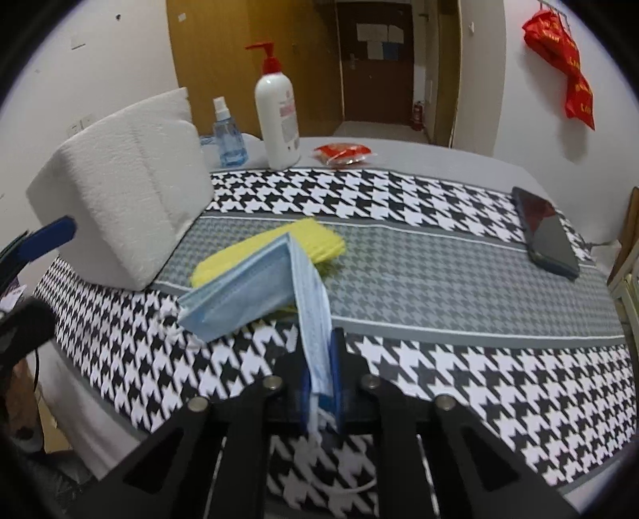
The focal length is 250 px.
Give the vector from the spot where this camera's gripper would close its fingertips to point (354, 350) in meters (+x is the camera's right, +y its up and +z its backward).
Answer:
(0.020, -0.013, -0.019)

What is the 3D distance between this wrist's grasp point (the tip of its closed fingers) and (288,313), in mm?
49

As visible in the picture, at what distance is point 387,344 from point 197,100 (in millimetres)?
1733

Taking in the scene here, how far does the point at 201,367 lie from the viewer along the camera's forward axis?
145 mm

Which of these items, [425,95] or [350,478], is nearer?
[350,478]

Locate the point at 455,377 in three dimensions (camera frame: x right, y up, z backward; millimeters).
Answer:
(85, -66, -126)

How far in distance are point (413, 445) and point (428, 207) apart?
0.817ft

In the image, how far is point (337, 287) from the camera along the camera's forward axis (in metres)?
0.183

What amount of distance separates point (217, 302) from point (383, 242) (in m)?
0.147

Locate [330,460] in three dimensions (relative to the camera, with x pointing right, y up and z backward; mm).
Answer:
(6, -102, -103)

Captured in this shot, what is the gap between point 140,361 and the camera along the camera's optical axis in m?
0.147

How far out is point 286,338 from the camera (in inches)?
6.21

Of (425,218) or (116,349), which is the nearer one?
(116,349)

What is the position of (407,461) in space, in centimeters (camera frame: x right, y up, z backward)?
(2.1, -4.7, -4.4)

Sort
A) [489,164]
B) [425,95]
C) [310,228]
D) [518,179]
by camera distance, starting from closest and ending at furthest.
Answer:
[310,228]
[518,179]
[489,164]
[425,95]

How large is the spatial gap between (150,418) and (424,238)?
0.271 metres

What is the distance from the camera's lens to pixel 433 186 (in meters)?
0.281

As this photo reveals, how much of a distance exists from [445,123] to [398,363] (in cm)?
281.3

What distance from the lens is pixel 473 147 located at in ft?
3.805

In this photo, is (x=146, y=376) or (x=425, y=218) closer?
(x=146, y=376)

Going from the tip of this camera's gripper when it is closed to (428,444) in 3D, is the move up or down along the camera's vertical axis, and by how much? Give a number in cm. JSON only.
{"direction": "down", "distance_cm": 2.0}

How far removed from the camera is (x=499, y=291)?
6.46 inches

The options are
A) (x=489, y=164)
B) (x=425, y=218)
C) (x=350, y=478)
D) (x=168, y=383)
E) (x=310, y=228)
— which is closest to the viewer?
(x=350, y=478)

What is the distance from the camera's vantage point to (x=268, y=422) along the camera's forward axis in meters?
0.065

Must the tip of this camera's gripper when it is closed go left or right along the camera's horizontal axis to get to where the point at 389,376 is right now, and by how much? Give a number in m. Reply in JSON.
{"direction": "right", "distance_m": 0.040}

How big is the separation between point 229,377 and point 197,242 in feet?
0.518

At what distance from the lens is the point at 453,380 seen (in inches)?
4.92
